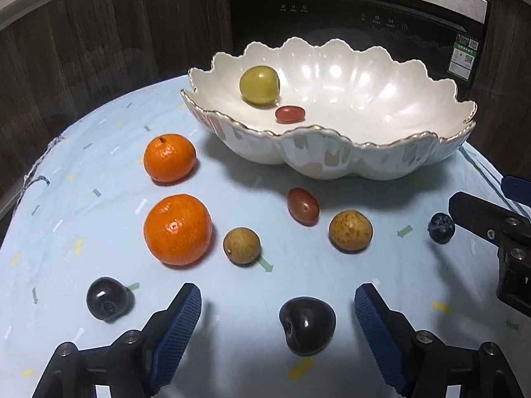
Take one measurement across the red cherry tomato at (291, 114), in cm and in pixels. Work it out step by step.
Physical size ≈ 3.1 cm
Opposite edges: (274, 114), (305, 114)
Apparent size = 305 − 274 = 31 px
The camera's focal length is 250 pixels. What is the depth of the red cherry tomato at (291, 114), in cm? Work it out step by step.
Depth = focal length × physical size ÷ apparent size = 250 × 3.1 ÷ 31 = 25.0 cm
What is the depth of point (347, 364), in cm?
11.2
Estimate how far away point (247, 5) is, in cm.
45.3
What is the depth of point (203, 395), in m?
0.102
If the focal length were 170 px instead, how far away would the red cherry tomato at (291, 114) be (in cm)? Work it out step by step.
Depth = focal length × physical size ÷ apparent size = 170 × 3.1 ÷ 31 = 17.0 cm
